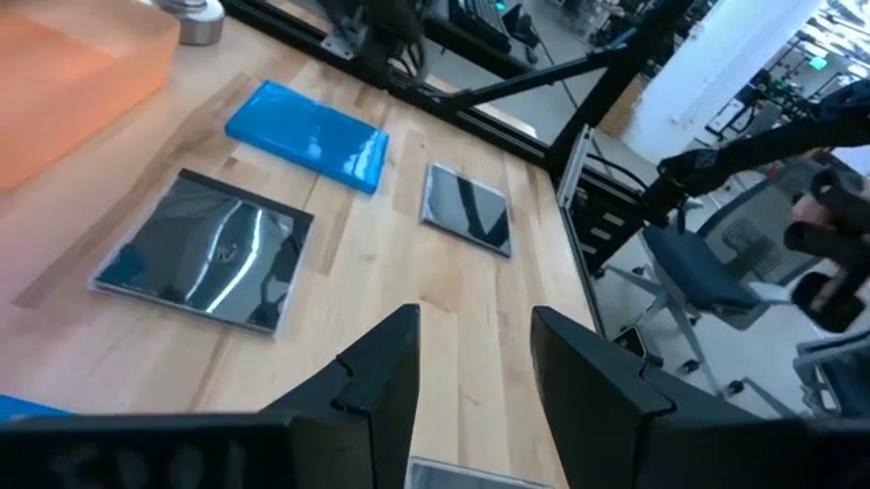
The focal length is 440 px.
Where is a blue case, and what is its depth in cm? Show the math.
Pixel: (282, 122)
Edge pixels: (244, 105), (383, 164)
Apparent span = √((383 - 244)² + (164 - 105)²) = 151 px
Physical span ≈ 14.9 cm
Distance = focal length · physical span / apparent span = 440 · 14.9 / 151 = 43.4 cm
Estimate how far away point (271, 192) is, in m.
0.383
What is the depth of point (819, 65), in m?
2.961
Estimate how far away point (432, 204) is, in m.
0.463
